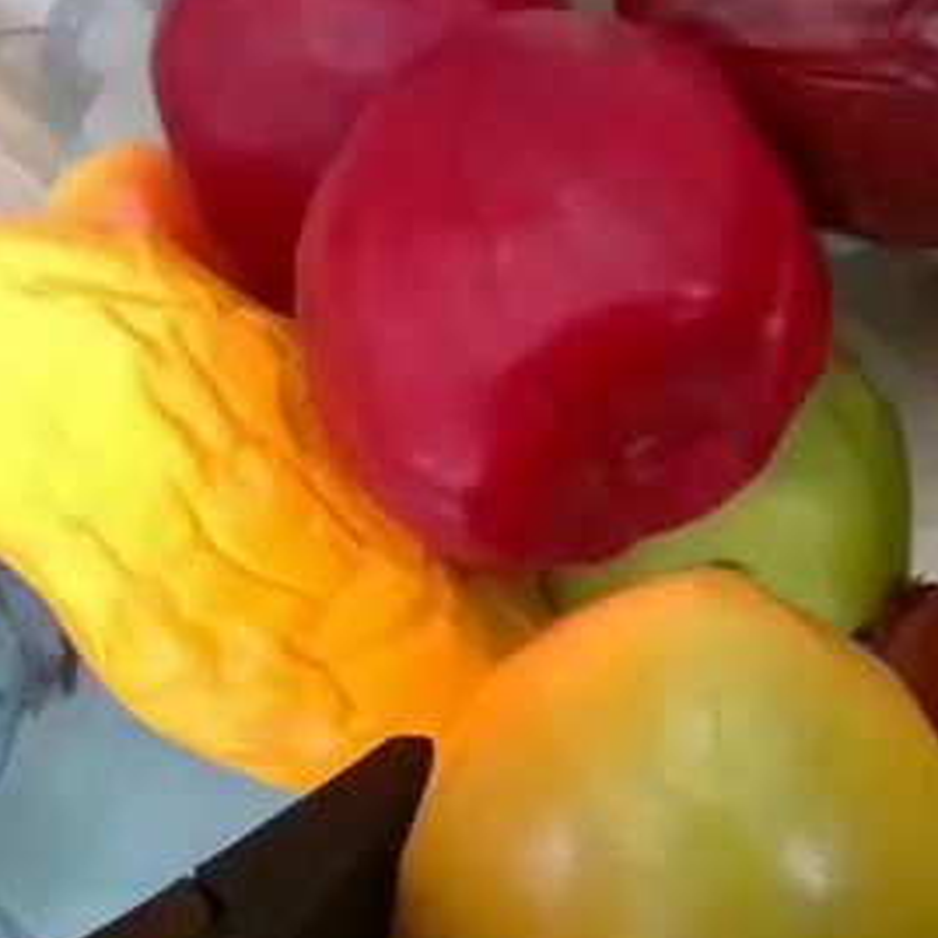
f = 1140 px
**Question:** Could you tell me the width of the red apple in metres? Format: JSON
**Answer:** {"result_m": 0.058}

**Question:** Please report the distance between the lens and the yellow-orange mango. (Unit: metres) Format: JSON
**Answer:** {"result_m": 0.070}

